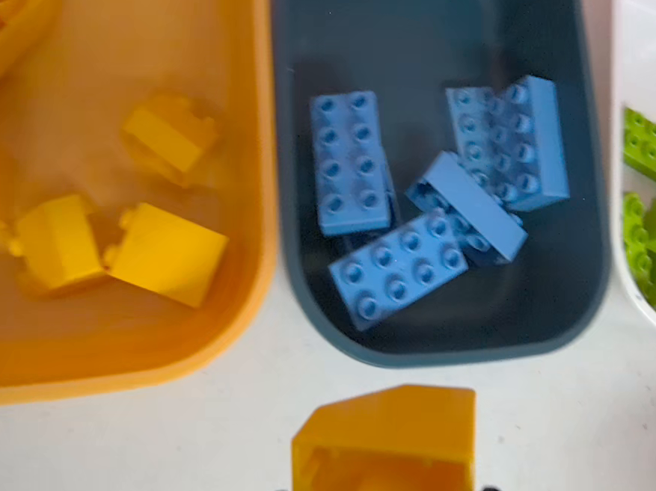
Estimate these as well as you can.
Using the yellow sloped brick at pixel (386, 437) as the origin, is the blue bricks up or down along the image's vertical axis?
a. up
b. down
a. up
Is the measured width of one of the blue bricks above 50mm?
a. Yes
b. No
b. No
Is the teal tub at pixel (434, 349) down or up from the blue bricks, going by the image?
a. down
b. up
a. down
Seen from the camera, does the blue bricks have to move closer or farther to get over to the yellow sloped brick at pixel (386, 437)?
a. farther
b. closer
b. closer
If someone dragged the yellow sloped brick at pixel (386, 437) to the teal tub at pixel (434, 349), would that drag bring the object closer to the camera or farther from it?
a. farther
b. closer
a. farther
